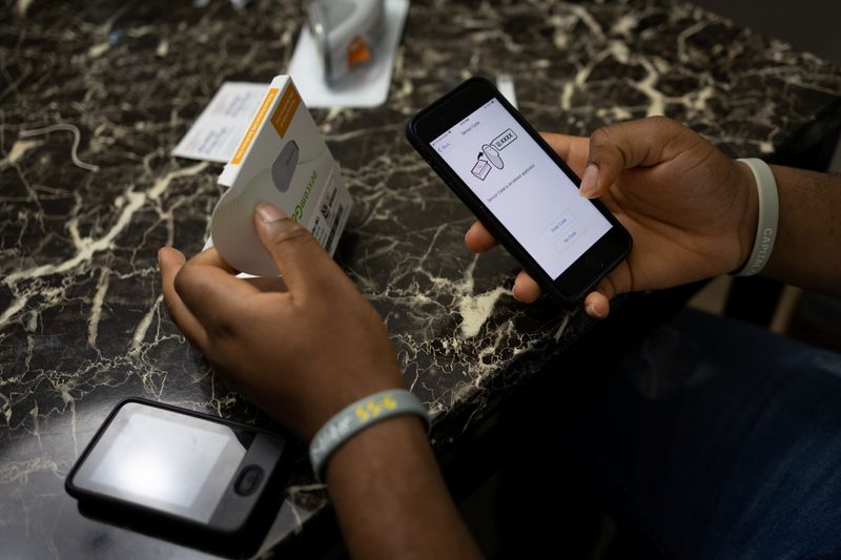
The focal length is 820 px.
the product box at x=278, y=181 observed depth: 43 cm.
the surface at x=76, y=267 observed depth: 51 cm.
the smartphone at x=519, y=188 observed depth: 47 cm.
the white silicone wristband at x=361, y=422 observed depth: 38 cm.
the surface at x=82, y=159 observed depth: 58 cm.
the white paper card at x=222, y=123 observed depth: 60 cm.
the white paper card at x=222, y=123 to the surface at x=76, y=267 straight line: 15 cm.
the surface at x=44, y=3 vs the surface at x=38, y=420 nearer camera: The surface at x=38, y=420.
